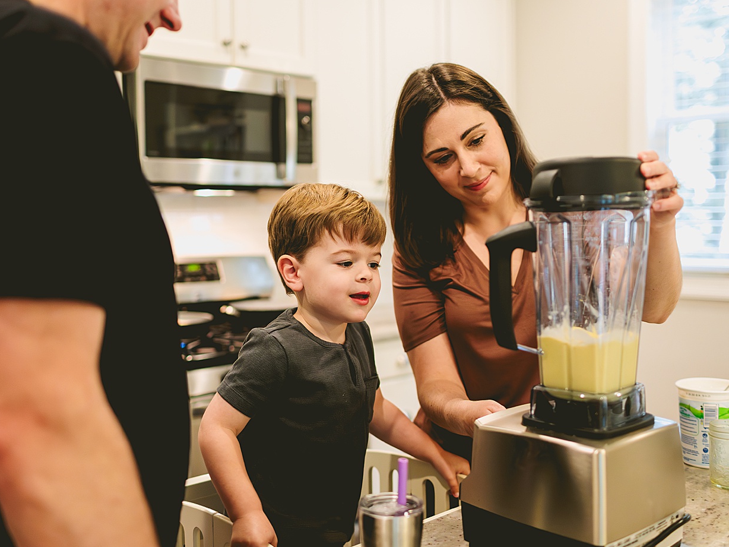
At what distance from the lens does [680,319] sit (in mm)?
3138

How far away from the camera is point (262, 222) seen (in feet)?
10.2

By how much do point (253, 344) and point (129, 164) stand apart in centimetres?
62

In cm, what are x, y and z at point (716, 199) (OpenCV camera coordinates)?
(168, -35, 312)

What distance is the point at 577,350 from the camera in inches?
32.7

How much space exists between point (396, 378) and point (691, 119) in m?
1.91

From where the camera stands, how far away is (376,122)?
3.13 metres

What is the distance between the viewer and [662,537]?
81cm

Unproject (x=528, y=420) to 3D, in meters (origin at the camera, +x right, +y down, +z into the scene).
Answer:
(0.21, 0.19, 0.84)

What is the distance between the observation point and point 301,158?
281 cm

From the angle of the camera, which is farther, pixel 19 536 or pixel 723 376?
pixel 723 376

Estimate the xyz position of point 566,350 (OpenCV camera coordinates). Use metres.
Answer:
(0.26, 0.10, 0.84)

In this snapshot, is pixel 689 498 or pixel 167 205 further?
pixel 167 205

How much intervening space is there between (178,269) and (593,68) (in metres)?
2.31

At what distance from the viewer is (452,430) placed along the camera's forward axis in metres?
1.23

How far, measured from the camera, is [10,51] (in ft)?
1.56

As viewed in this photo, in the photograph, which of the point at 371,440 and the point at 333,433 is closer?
the point at 333,433

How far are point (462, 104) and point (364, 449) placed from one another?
73 centimetres

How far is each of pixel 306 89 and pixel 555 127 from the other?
152 cm

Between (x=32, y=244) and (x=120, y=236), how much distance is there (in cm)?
7

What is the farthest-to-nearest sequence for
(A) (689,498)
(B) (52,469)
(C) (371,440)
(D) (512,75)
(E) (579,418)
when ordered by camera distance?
(D) (512,75)
(C) (371,440)
(A) (689,498)
(E) (579,418)
(B) (52,469)

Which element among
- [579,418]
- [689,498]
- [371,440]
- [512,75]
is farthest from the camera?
[512,75]

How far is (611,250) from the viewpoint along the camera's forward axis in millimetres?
877
